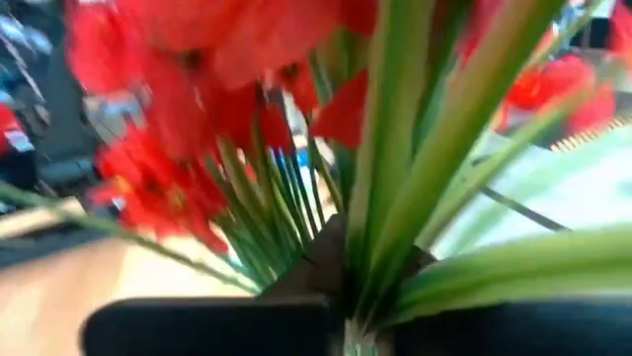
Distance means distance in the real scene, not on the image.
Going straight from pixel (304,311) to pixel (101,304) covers 48 centimetres.
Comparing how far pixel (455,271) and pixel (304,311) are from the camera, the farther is pixel (455,271).
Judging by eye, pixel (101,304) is 40 centimetres from the camera.
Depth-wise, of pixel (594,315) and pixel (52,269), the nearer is pixel (594,315).
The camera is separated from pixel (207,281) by 41 centimetres.
